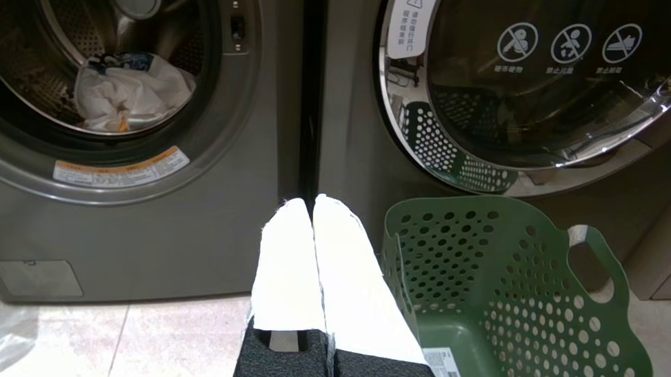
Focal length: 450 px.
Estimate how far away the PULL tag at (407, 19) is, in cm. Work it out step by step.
Real size: about 5.2 cm
Edges: (391, 16), (429, 25)
Apparent size = sqrt((429 - 391)^2 + (25 - 16)^2) = 39 px
Distance from the camera = focal length * real size / apparent size = 450 * 5.2 / 39 = 60.0 cm
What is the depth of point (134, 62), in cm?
90.3
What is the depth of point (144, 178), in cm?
79.0
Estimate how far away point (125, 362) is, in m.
0.878
